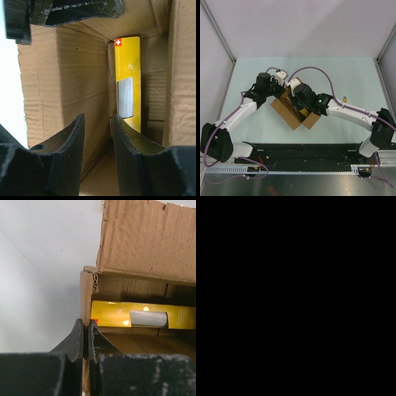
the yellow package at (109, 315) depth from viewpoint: 9 inches
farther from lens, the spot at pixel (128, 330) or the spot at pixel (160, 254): the spot at pixel (128, 330)
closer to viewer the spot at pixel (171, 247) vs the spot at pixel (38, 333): the spot at pixel (171, 247)
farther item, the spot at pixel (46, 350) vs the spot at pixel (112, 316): the spot at pixel (46, 350)
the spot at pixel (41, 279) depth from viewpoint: 12 inches
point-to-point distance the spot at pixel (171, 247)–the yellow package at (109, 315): 5 inches
